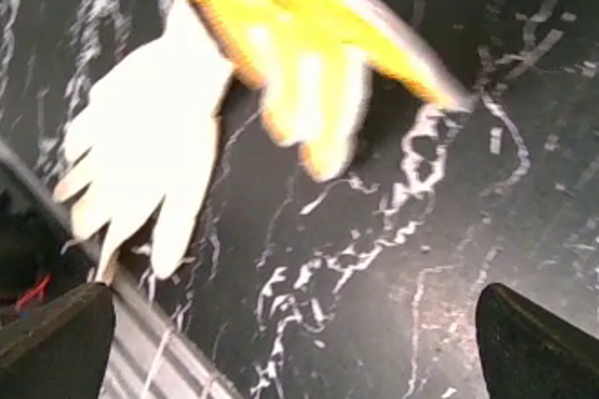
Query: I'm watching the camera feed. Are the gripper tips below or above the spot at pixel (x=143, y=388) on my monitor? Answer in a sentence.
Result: The gripper tips appear above the spot at pixel (x=143, y=388) in the photo.
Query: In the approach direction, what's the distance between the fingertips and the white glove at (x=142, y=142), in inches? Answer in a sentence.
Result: The forward offset of the white glove at (x=142, y=142) from the gripper's fingertips along the tool axis is 9.8 inches.
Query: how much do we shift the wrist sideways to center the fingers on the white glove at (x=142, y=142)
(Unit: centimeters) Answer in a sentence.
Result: Taken left-right from the claw, the white glove at (x=142, y=142) is located 10.4 centimeters left.
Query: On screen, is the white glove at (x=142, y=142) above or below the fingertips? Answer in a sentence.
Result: The white glove at (x=142, y=142) appears above the fingertips in the frame.
